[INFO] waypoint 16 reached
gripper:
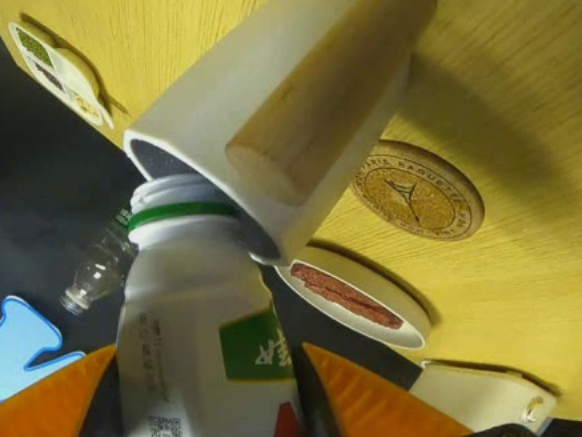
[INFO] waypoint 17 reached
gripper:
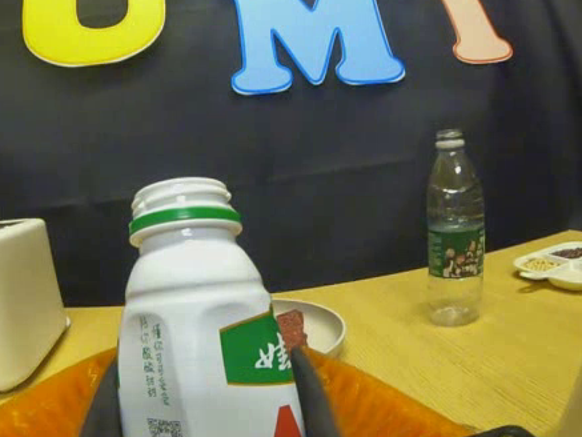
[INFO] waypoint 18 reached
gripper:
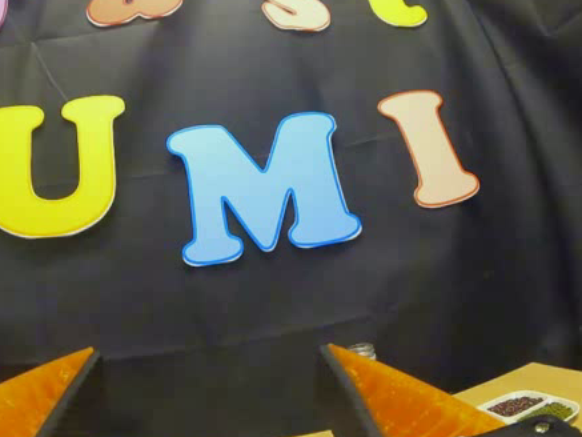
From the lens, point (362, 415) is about 10.9 cm away.
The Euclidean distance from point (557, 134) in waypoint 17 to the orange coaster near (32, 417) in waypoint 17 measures 113.1 cm.
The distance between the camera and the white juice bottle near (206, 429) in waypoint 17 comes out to 9.9 cm.
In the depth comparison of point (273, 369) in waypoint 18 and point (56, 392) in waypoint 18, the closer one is point (56, 392) in waypoint 18.
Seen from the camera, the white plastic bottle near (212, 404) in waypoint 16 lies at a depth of 10.3 cm.
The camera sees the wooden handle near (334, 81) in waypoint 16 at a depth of 8.6 cm.
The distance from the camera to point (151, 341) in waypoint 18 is 71.9 cm.
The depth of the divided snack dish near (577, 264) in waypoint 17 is 51.2 cm.
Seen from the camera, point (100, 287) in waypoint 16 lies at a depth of 40.1 cm.
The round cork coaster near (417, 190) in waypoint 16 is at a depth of 21.4 cm.
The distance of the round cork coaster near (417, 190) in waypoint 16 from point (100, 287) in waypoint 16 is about 32.7 cm.
